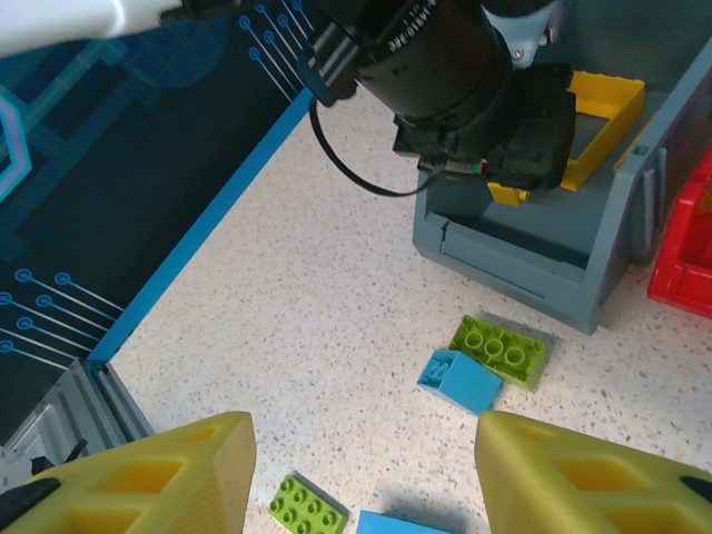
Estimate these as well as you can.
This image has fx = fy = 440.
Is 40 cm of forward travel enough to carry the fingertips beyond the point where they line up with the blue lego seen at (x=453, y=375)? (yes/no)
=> Yes
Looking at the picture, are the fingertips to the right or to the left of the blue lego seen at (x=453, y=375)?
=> left
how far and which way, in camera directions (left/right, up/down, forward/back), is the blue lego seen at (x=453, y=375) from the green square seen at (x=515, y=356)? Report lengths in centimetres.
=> left: 4.6, down: 1.1 and back: 0.8
